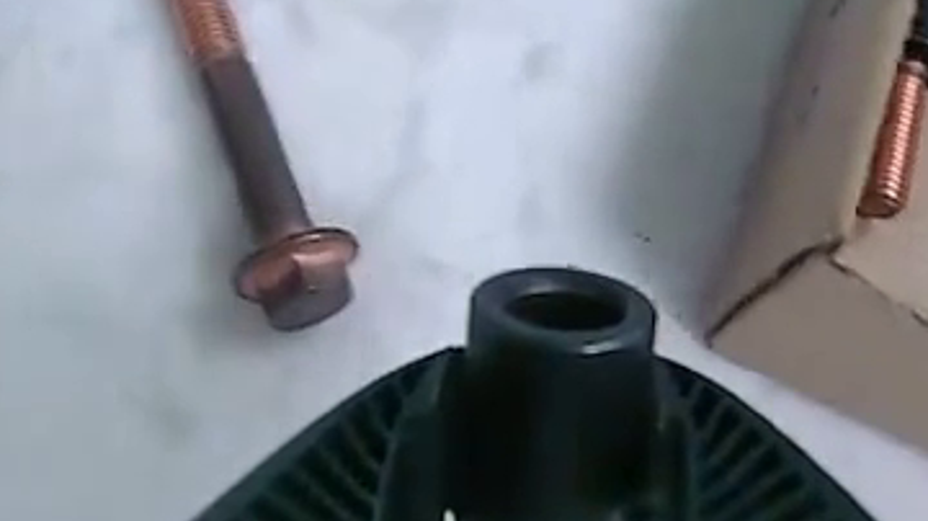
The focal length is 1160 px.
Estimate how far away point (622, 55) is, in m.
0.23
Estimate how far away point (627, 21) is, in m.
0.23
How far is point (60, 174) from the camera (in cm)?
19.1
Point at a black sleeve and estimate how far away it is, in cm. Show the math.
Pixel: (547, 478)
Edges: (447, 460), (656, 460)
Size in pixels = 656 − 447 = 209 px
True size ≈ 2.2 cm
Depth = focal length × true size ÷ size in pixels = 1160 × 2.2 ÷ 209 = 12.2 cm
